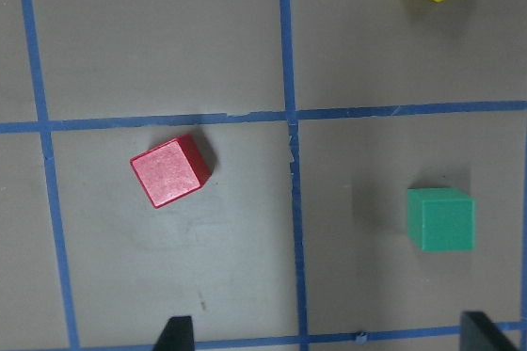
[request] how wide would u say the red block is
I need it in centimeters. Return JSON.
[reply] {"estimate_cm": 6}
